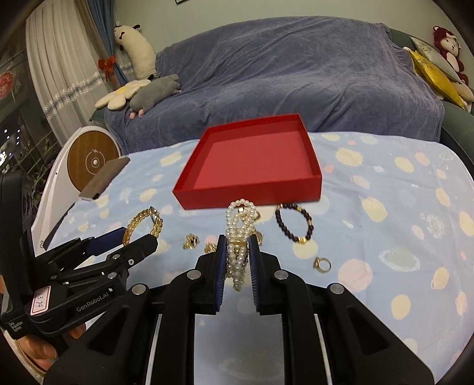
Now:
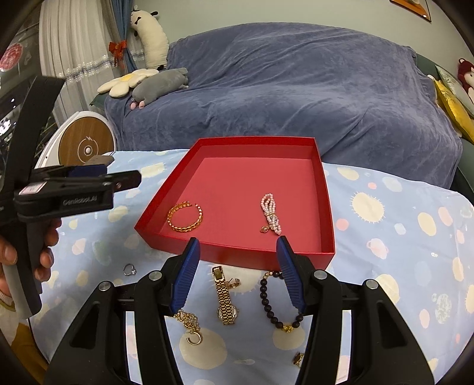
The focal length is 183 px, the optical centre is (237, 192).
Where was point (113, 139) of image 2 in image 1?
[118, 149]
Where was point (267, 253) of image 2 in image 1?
[276, 185]
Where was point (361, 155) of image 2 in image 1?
[347, 128]
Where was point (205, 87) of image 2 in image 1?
[198, 89]
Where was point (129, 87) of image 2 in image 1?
[126, 99]
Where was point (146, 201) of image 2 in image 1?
[172, 181]
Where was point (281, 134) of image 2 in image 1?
hidden
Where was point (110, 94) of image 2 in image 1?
[109, 107]
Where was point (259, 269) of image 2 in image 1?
[272, 204]
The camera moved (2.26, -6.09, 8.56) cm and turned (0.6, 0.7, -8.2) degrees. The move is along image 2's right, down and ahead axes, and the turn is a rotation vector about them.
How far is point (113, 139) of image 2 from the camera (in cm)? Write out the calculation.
Same point in image 1: (118, 149)
Lens distortion: too large to triangulate
Depth by eye ≈ 104.0 cm
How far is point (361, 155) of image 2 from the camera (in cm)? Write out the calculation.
Same point in image 1: (347, 128)
Lens distortion: too large to triangulate
Depth by eye ≈ 62.5 cm
